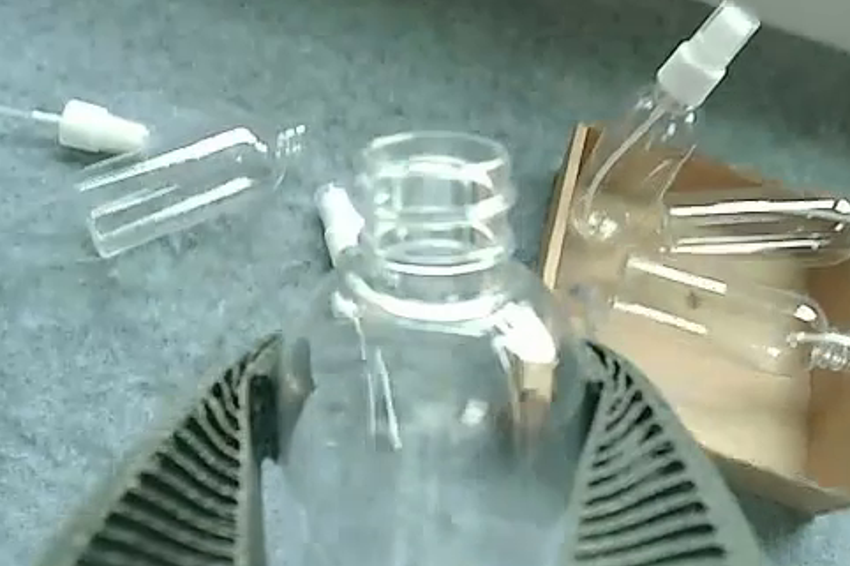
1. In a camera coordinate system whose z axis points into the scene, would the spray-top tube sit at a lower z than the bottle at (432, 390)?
no
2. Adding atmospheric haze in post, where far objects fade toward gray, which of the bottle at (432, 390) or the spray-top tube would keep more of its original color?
the bottle
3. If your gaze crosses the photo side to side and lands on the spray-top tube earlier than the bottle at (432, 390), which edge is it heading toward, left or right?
left
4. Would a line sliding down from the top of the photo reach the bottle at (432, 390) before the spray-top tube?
no
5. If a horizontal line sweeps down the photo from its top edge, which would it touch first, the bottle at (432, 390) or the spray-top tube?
the spray-top tube
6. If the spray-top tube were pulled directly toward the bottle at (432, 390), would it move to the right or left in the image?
left
